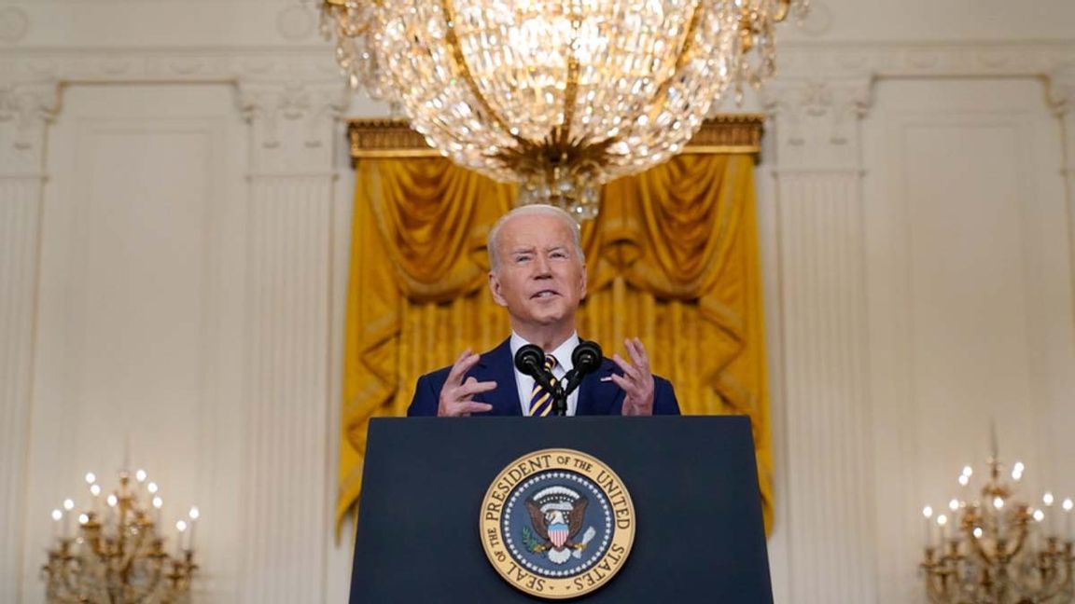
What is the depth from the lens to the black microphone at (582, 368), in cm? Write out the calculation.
Edges: (564, 390), (602, 352)
True size across the line of sight: about 11.1 cm
Apparent size = sqrt((602 - 564)^2 + (390 - 352)^2) = 54 px
Focal length: about 1400 px
Depth = focal length * true size / apparent size = 1400 * 11.1 / 54 = 287.8 cm
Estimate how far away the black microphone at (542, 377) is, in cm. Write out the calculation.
Edges: (518, 349), (566, 410)
True size across the line of sight: about 16.0 cm
Apparent size = sqrt((566 - 518)^2 + (410 - 349)^2) = 78 px
Depth = focal length * true size / apparent size = 1400 * 16.0 / 78 = 287.2 cm
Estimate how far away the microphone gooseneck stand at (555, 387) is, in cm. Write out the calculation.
Edges: (513, 361), (603, 361)
True size across the line of sight: about 18.2 cm
Apparent size = 603 - 513 = 90 px
Depth = focal length * true size / apparent size = 1400 * 18.2 / 90 = 283.1 cm
